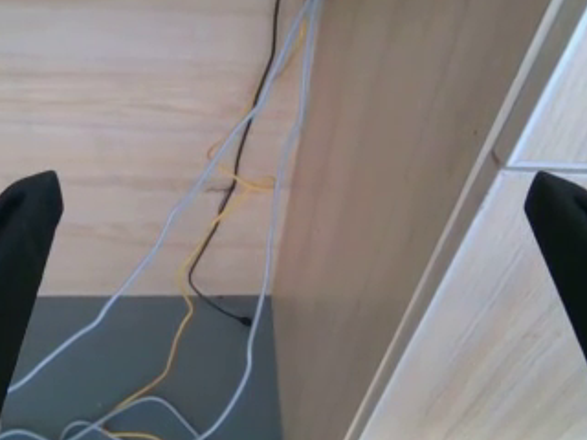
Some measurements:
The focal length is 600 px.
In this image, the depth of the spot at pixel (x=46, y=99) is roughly eight hundred forty millimetres.
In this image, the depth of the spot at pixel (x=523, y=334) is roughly four hundred seventy-seven millimetres.
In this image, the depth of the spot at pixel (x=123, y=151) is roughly nine hundred twenty millimetres.
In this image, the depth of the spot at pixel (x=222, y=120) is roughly eight hundred ninety-one millimetres.
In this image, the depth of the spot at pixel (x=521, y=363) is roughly five hundred nine millimetres.
